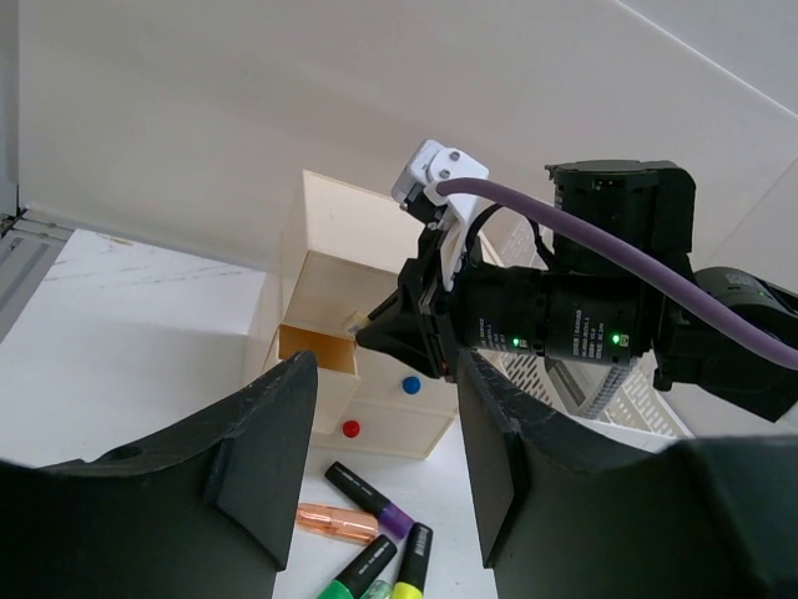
Swiping the red knob @ (x=350, y=427) away from the gripper: left or right, from the camera's view?
=> Left.
Suppose the image is rotated 180 degrees. Which of the green highlighter @ (x=369, y=567) or the red knob @ (x=350, y=427) would end up nearer the top edge?
=> The green highlighter.
Discarding the one that sits lower in the picture, which of the green highlighter @ (x=369, y=567) or the blue knob @ (x=412, y=386) is kept?
=> The blue knob.
